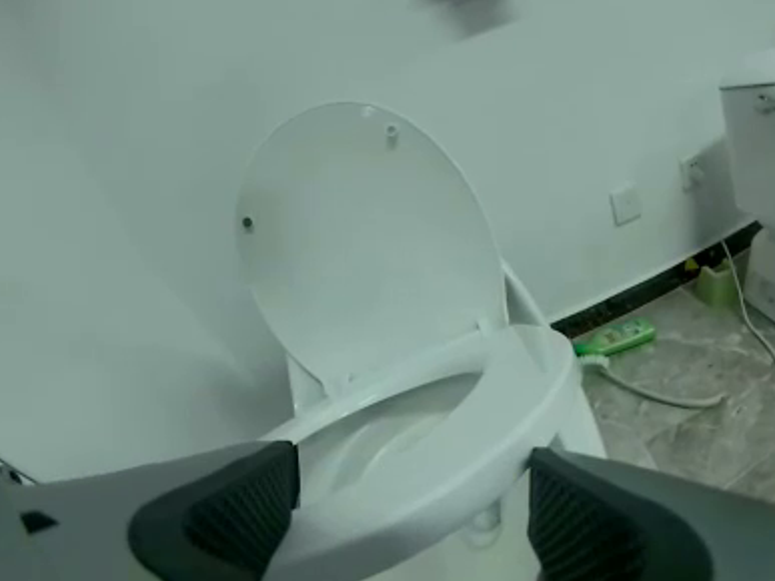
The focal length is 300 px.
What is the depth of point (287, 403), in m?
1.04
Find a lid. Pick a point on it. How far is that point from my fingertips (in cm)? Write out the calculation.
Where the fingertips would meet: at (396, 443), depth ~ 10.7 cm
Lid: at (369, 257), depth ~ 42.3 cm
Forward = object depth - fingertip depth = 42.3 - 10.7 = 31.6 cm
Right of the fingertips ~ -5.7 cm
Down from the fingertips ~ -11.7 cm
Distance = sqrt(forward**2 + right**2 + down**2) = sqrt(31.6**2 + (-5.7)**2 + (-11.7)**2) = 34.2 cm
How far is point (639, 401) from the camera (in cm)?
62.3
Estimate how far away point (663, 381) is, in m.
0.62
